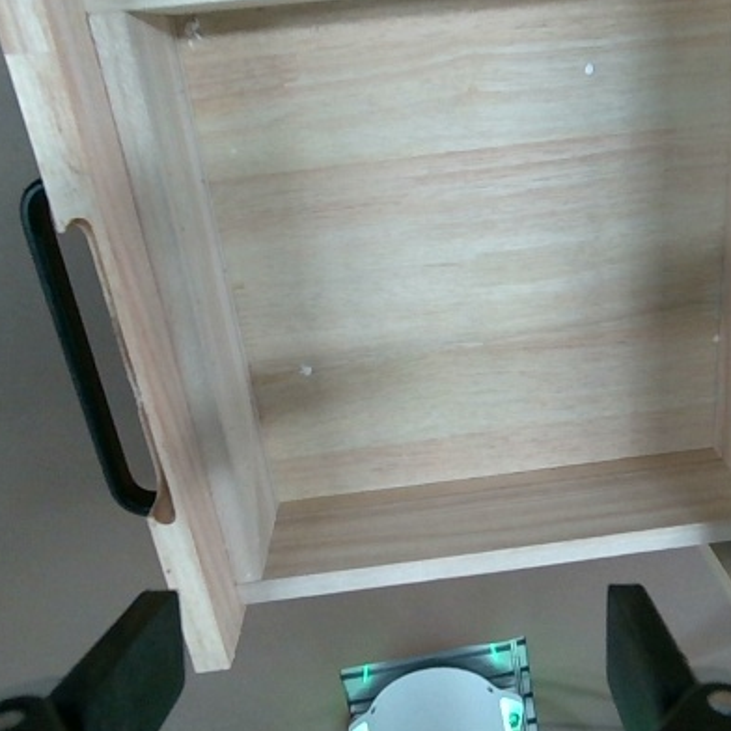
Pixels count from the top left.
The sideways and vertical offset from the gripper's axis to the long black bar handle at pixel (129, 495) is 139 millimetres to the left and 56 millimetres down.
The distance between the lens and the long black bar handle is 349 millimetres.
